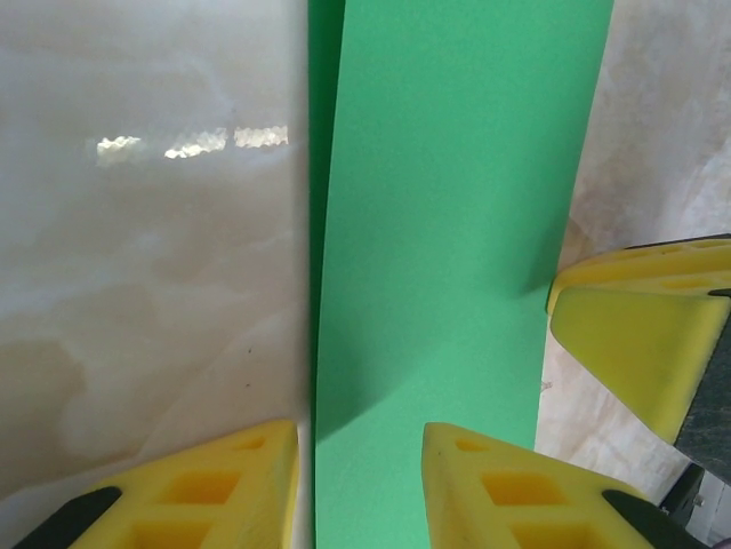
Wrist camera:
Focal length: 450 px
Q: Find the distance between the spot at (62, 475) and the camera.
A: 6.7 cm
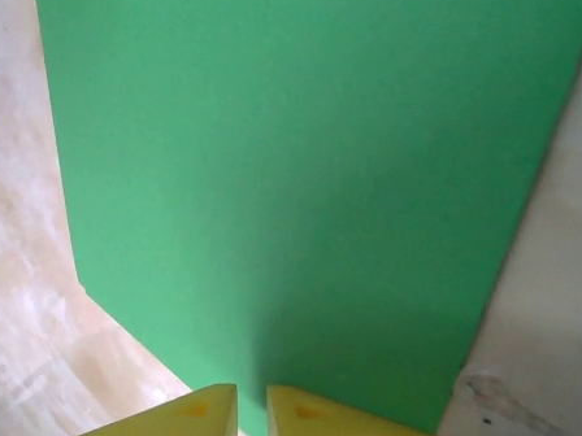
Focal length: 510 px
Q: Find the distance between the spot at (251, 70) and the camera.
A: 6.8 cm
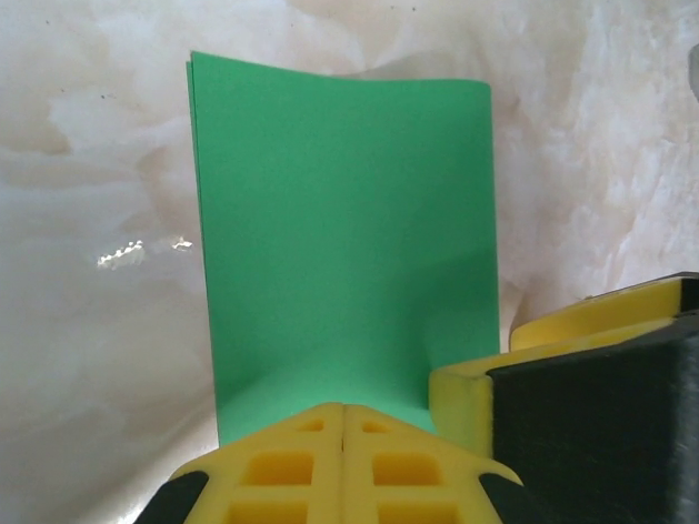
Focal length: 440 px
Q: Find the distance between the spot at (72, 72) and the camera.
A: 8.1 cm
